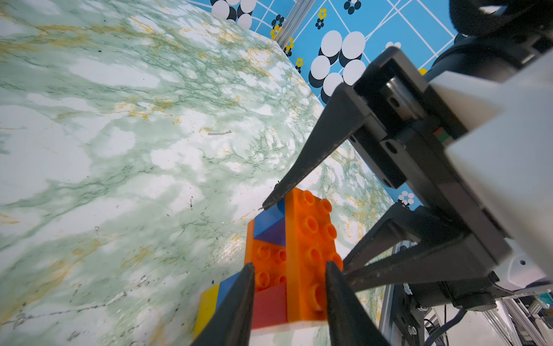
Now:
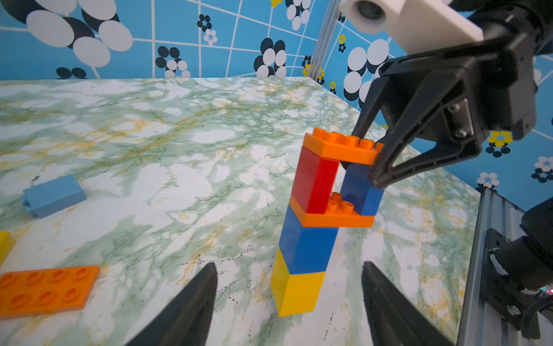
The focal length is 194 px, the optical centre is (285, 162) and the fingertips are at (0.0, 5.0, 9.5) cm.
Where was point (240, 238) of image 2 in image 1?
[129, 263]
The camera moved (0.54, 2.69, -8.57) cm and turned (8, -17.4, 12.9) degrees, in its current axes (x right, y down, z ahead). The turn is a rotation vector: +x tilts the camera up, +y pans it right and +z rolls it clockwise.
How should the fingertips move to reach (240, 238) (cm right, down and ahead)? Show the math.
Same point in image 1: (129, 263)
Lens distortion: small
Corrected for the turn = (129, 263) rotated by (-8, 17.4, -12.9) degrees = (225, 305)
Disparity in y = 305 - 238 = 67 px
Pixels from centre = 305 - 162 = 143 px
Depth = (focal length · move down - pixels from centre · move ahead) / disparity = (194 · 2.69 - 143 · (-8.57)) / 67 = (521.86 - (-1225.51)) / 67 = 1747.37 / 67 = 26.1 cm
Right of the camera ≈ -6.1 cm
Down from the camera ≈ 9.5 cm
From the fingertips = (right, down, depth) - fingertips = (-6.1, 9.5, 26.1) - (0.0, 5.0, 9.5) = (-6.1, 4.5, 16.6) cm
Is that point where the fingertips would close? no
